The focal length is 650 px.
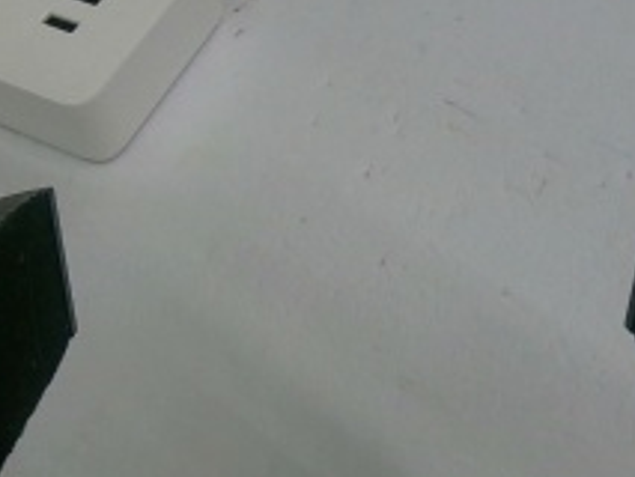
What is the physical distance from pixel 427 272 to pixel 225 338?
6.4 centimetres

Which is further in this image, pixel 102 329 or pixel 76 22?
pixel 76 22

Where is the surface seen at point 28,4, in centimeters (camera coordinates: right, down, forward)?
(-9.7, -7.8, 21.5)

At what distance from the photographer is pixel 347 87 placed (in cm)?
23.6

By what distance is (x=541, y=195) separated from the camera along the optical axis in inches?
8.37

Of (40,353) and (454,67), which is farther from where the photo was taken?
(454,67)

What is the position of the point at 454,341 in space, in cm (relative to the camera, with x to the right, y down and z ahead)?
(3.9, 3.0, 18.7)

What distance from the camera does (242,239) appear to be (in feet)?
0.67

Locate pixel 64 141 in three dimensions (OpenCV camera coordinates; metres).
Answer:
(-0.084, -0.032, 0.212)

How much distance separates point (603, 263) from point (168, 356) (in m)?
0.13

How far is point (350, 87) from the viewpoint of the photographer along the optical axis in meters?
0.24

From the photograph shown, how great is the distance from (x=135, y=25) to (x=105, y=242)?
0.234ft

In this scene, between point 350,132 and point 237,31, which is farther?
point 237,31

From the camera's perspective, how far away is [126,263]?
0.654 feet

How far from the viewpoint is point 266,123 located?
227 millimetres

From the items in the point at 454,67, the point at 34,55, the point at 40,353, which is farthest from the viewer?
the point at 454,67

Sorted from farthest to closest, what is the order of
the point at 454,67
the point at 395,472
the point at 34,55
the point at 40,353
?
the point at 454,67 → the point at 34,55 → the point at 395,472 → the point at 40,353

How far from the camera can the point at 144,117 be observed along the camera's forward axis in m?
0.22

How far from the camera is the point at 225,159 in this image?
0.22 m

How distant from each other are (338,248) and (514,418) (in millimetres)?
70

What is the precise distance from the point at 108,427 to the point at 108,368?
0.67 inches

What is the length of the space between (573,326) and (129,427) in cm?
12.9

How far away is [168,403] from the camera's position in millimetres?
177
